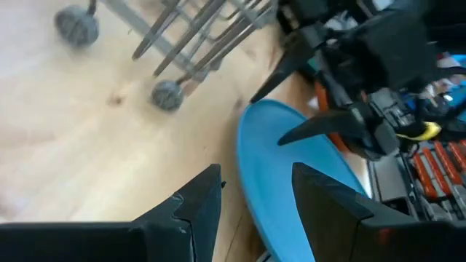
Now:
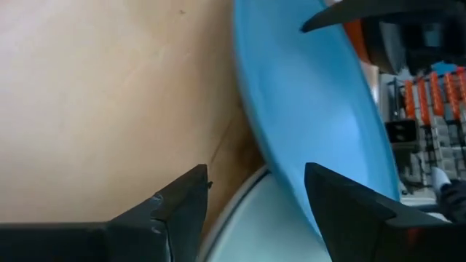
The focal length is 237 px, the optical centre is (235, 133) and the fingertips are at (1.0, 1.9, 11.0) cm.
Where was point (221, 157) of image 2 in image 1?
[236, 245]
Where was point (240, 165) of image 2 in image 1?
[250, 252]
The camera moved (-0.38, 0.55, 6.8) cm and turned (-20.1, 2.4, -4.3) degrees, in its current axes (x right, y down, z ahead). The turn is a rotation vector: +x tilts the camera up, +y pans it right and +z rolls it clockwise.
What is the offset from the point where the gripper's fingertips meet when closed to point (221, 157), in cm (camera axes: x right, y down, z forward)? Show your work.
Same point in image 1: (236, 245)
Lens distortion: small
Without the rotation = (236, 245) rotated by (20.1, -2.4, 4.3) degrees = (222, 154)
Parallax in y = 154 - 157 = -3 px, too small to triangulate
Depth ≈ 13.2 cm
Right of the camera = (x - centre x) × depth / focal length = (221 - 235) × 13.2 / 237 = -0.8 cm
Down from the camera = (y - centre y) × depth / focal length = (157 - 133) × 13.2 / 237 = 1.3 cm
Offset = (right, down, depth) - fingertips = (-0.8, 1.3, 13.2) - (1.0, 1.9, 11.0) = (-1.8, -0.6, 2.2) cm
Between the fingers? no
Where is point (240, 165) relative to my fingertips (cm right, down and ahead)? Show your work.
Same point in image 1: (250, 252)
Lens distortion: small
Without the rotation = (250, 252) rotated by (20.1, -2.4, 4.3) degrees = (234, 161)
Parallax in x = 234 - 240 = -6 px, too small to triangulate
Depth ≈ 14.2 cm
Right of the camera = (x - centre x) × depth / focal length = (240 - 235) × 14.2 / 237 = 0.3 cm
Down from the camera = (y - centre y) × depth / focal length = (165 - 133) × 14.2 / 237 = 1.9 cm
Offset = (right, down, depth) - fingertips = (0.3, 1.9, 14.2) - (1.0, 1.9, 11.0) = (-0.7, 0.0, 3.2) cm
Between the fingers? no
